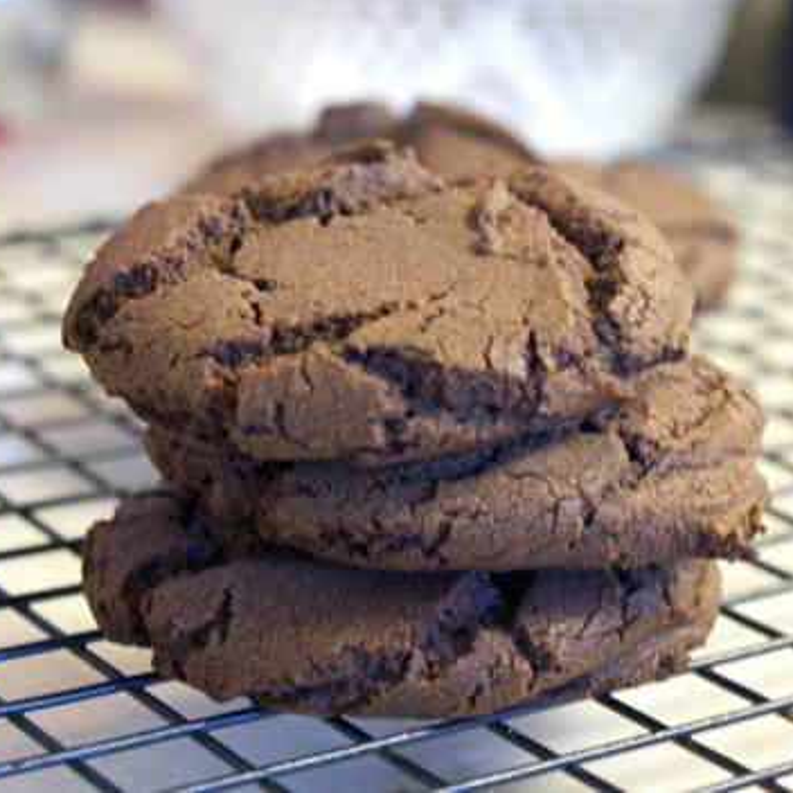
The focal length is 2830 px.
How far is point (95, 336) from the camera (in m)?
0.345
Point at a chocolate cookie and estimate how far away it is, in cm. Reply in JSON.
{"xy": [381, 620], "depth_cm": 32.8}
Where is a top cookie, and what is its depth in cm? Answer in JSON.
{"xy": [379, 312], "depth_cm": 33.2}
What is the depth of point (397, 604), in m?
0.330
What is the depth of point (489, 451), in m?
0.329
